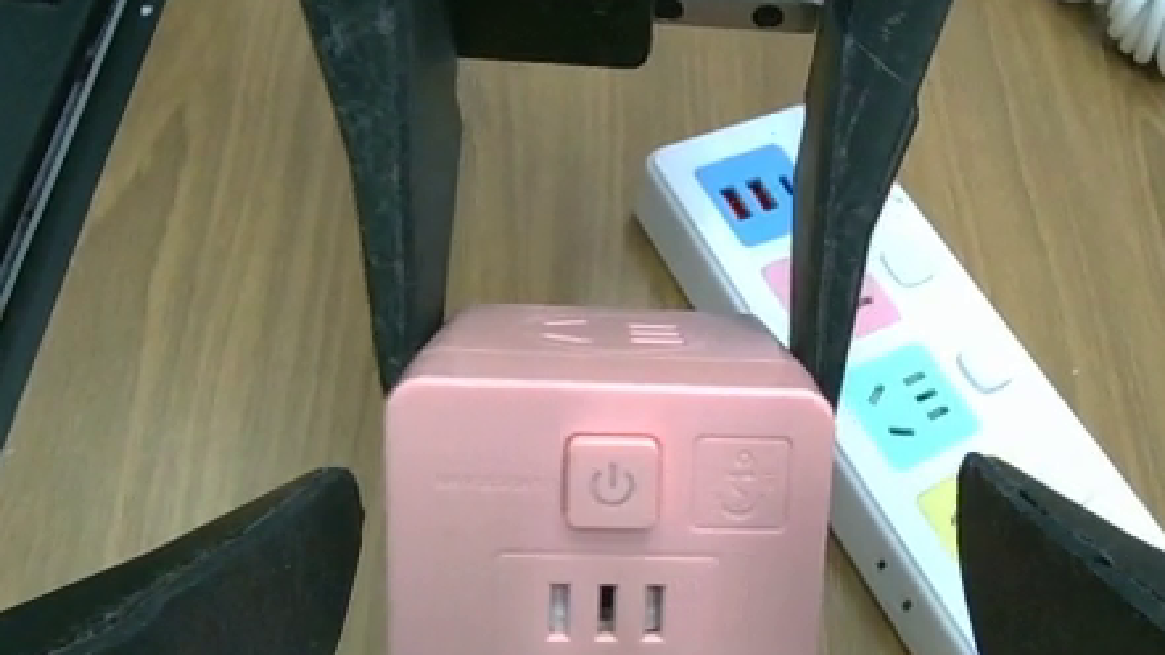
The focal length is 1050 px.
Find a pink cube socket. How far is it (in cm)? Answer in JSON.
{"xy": [614, 476], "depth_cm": 12.3}
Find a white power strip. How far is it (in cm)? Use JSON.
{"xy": [941, 384], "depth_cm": 31.2}
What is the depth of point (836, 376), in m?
0.167
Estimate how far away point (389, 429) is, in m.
0.122
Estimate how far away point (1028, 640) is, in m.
0.116
